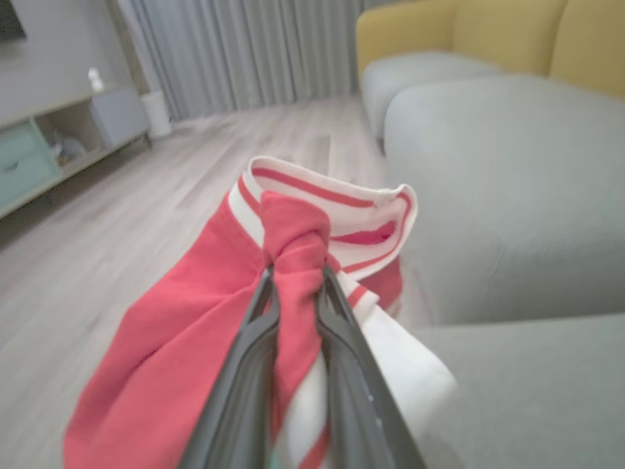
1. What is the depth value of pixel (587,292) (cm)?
40.6 centimetres.
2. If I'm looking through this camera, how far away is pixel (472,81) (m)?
1.136 metres.
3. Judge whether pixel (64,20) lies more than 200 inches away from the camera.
No.
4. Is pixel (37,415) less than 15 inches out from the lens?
No.
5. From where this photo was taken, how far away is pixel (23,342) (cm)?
85.3 centimetres.
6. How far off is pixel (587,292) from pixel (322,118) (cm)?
235.2 centimetres.
